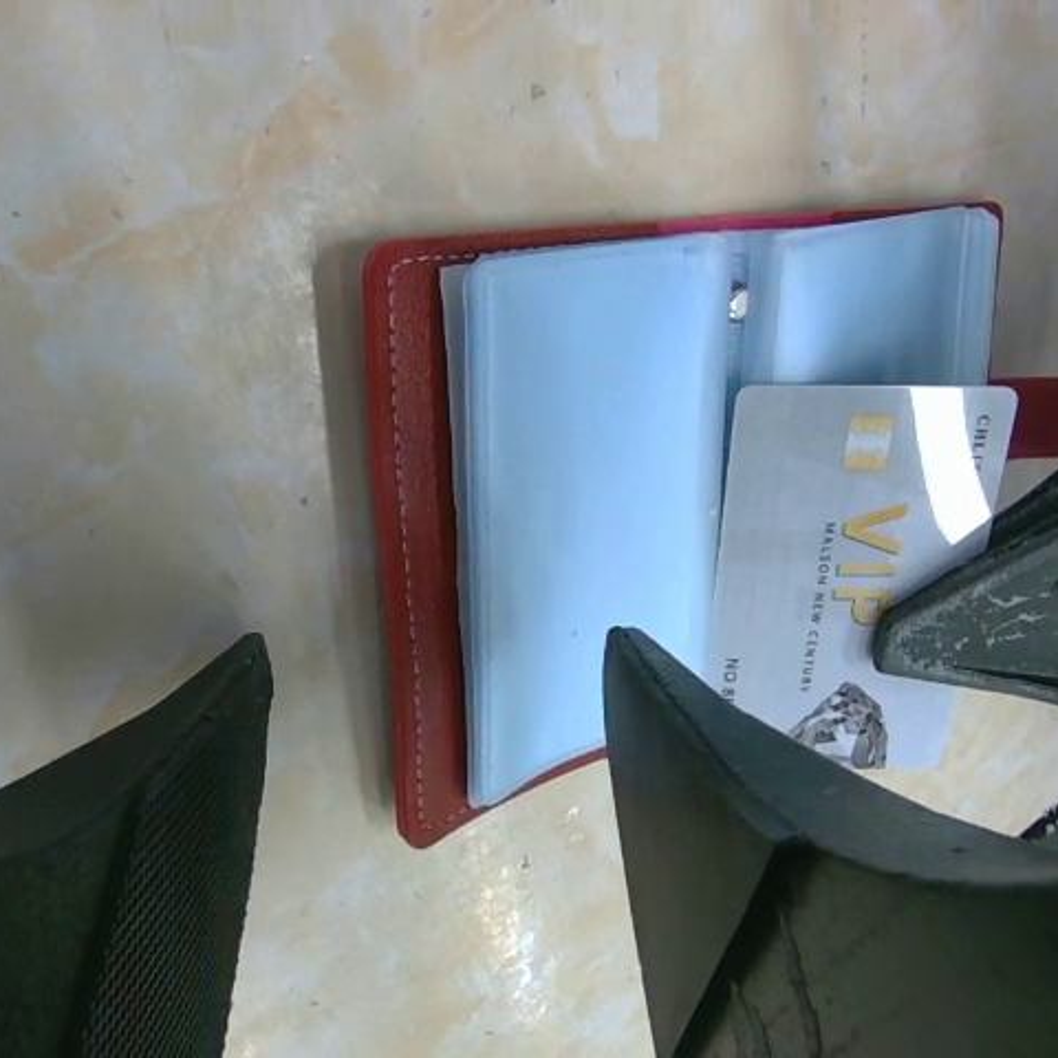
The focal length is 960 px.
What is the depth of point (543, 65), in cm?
15.2
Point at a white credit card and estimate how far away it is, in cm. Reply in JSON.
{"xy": [865, 463], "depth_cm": 18.5}
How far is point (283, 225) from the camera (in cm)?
13.8
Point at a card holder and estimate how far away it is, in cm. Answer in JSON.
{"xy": [594, 373], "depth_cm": 15.8}
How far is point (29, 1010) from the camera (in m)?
0.062
